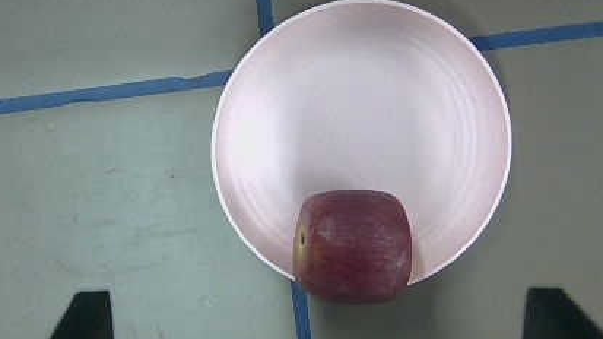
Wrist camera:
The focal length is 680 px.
the apple grip opening:
7.2 centimetres
distance from camera to the apple:
40.4 centimetres
